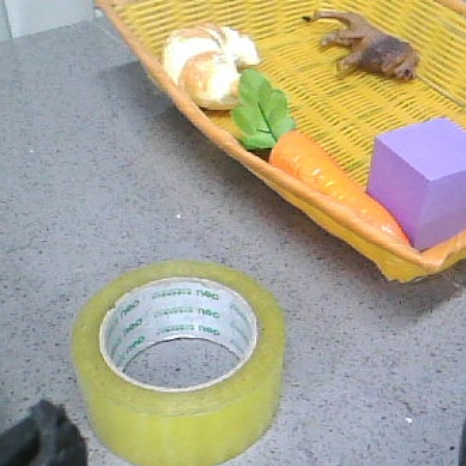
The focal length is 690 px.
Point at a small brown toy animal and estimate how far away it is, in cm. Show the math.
Pixel: (379, 52)
Edge pixels: (322, 36), (415, 52)
Size in pixels = √((415 − 322)² + (52 − 36)²) = 94 px
Physical size ≈ 8.9 cm
Distance = focal length × physical size / size in pixels = 690 × 8.9 / 94 = 65.3 cm
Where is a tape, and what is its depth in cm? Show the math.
Pixel: (197, 425)
Edge pixels: (75, 365), (282, 365)
Size in pixels = 282 − 75 = 207 px
Physical size ≈ 10.3 cm
Distance = focal length × physical size / size in pixels = 690 × 10.3 / 207 = 34.3 cm
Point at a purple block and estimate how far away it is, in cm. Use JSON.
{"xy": [432, 172], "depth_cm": 43.4}
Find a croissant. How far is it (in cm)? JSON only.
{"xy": [207, 55], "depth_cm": 55.3}
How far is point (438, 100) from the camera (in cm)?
63.4
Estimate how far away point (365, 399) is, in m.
0.40
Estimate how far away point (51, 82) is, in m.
0.63
